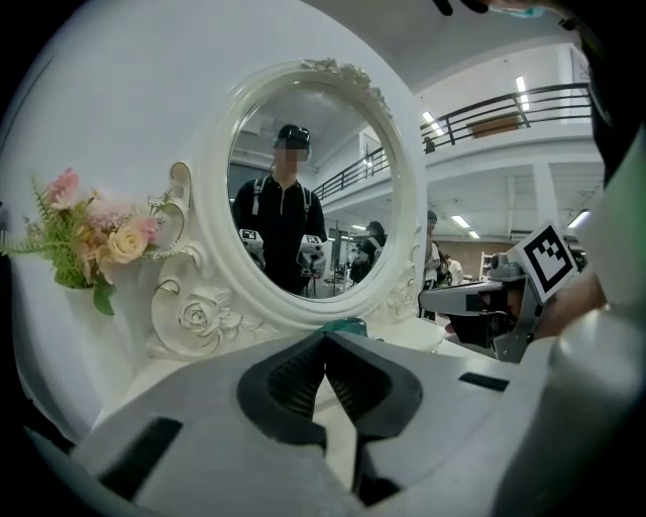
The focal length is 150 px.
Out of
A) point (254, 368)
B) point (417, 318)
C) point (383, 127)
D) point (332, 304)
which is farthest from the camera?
point (417, 318)

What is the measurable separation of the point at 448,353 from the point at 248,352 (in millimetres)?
638

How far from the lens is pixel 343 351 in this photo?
0.273 ft

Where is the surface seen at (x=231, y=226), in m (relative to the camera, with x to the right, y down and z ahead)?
(-0.138, -0.047, 0.208)

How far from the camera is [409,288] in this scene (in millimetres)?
453

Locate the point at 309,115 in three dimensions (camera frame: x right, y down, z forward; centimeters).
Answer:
(-29.5, -301.8, 253.6)

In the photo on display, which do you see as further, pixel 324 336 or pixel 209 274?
pixel 209 274

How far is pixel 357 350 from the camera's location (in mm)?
78

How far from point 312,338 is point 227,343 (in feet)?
0.724

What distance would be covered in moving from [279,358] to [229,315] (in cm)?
20.6

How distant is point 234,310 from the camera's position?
0.745 ft

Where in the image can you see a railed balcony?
(505, 104)

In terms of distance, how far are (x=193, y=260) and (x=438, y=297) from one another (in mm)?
334

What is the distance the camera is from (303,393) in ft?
0.249

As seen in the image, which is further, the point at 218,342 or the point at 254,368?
the point at 218,342

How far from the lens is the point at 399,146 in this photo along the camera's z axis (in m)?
0.392

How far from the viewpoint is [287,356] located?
0.235 feet

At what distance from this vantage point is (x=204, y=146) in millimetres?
169
